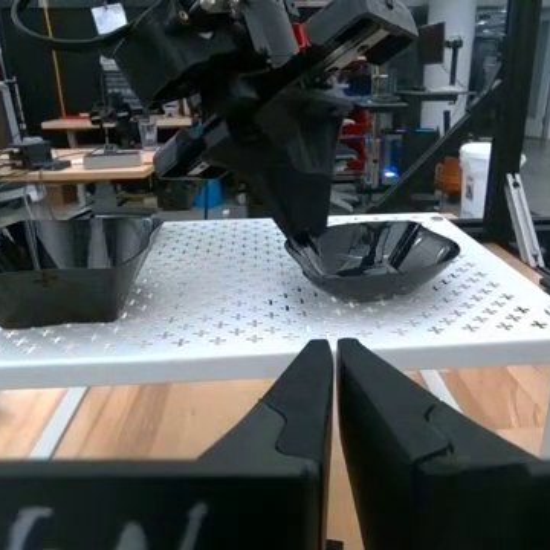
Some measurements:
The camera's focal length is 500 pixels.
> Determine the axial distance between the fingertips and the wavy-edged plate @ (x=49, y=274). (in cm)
9.6 centimetres.
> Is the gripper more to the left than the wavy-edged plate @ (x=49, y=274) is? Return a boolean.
False
